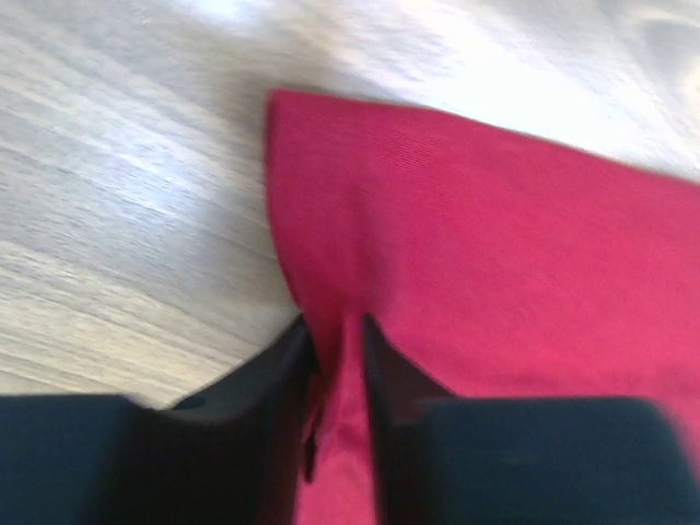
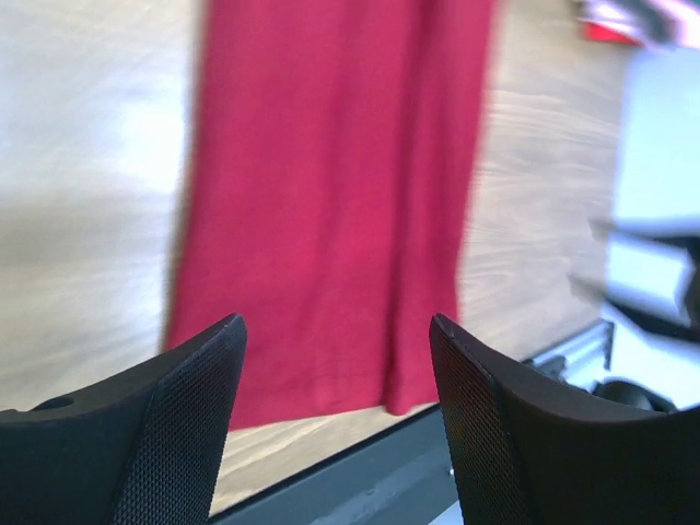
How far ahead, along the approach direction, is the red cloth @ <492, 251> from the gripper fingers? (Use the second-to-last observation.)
0.025 m
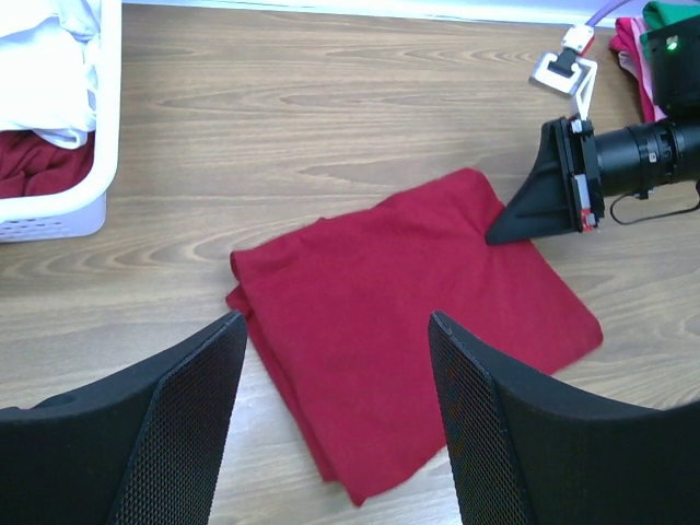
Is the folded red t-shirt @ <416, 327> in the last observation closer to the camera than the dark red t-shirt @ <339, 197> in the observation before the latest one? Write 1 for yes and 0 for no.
0
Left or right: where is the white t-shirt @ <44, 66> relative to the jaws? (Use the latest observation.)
left
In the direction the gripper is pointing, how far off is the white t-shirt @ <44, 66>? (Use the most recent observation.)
0.250 m
